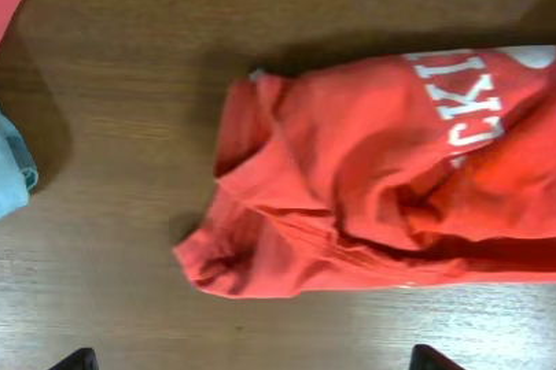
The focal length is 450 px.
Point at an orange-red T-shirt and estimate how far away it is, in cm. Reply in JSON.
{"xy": [456, 165], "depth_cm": 28.9}
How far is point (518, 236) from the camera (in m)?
0.299
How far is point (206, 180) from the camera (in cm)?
31.1
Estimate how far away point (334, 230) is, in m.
0.289
